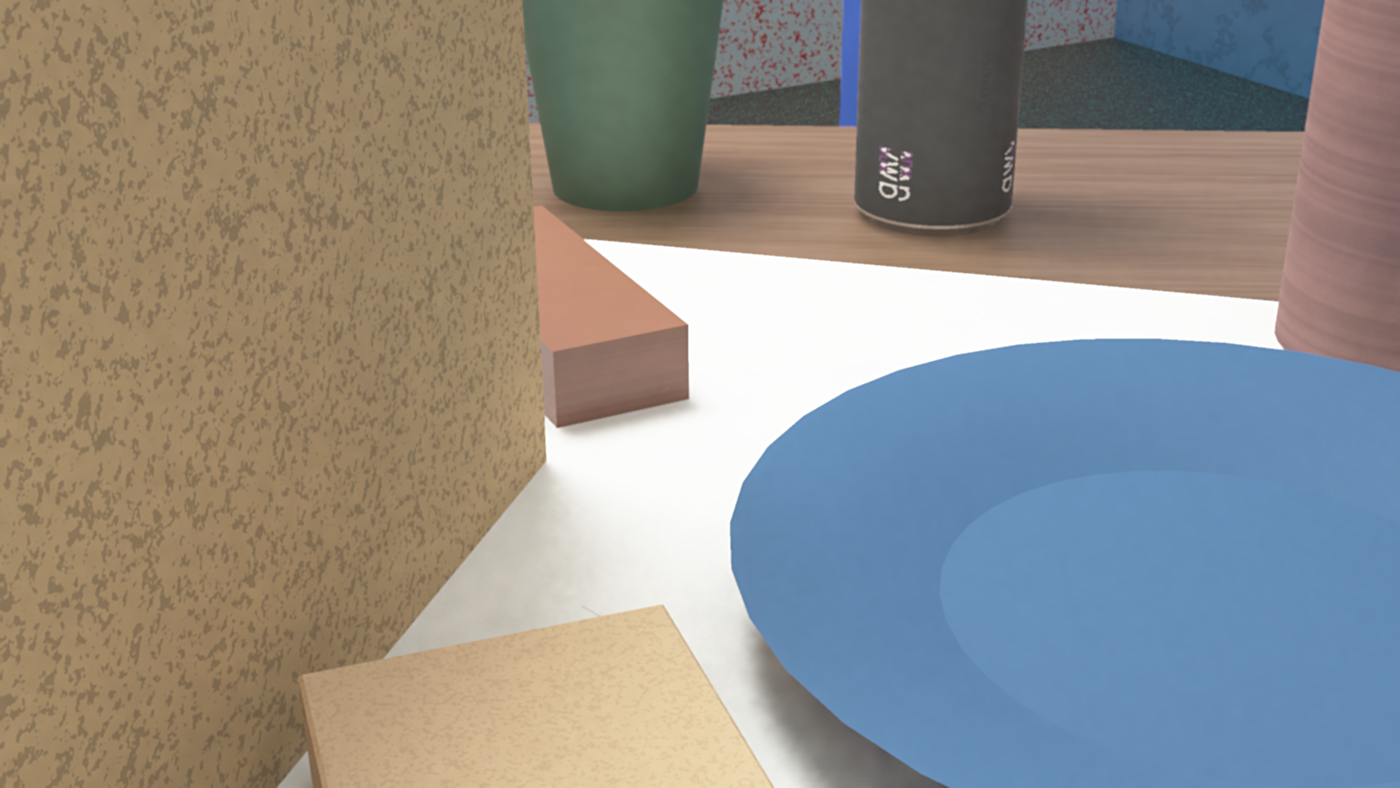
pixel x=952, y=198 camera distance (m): 0.54
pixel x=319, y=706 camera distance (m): 0.28
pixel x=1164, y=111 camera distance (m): 3.33
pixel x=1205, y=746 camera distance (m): 0.29
